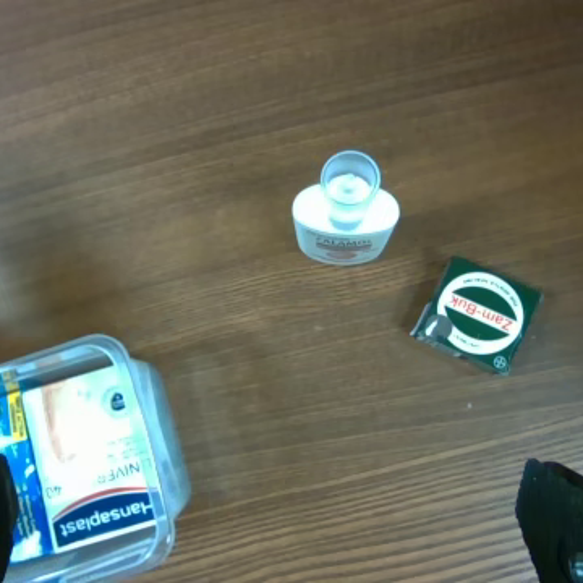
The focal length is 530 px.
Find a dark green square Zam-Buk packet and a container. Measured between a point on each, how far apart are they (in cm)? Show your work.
Dark green square Zam-Buk packet: pixel (473, 323), depth: about 35.7 cm
Container: pixel (93, 451), depth: about 34.5 cm
Gap in the image plane: about 26.8 cm
Depth gap = 35.7 - 34.5 = 1.2 cm
Total distance = sqrt(gap in the image plane^2 + depth gap^2) = sqrt(26.8^2 + 1.2^2) = 26.8 cm
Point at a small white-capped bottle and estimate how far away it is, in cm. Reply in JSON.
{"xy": [344, 209], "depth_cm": 28.5}
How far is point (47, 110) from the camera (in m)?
0.444
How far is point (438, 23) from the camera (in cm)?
43.1
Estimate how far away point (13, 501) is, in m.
0.099
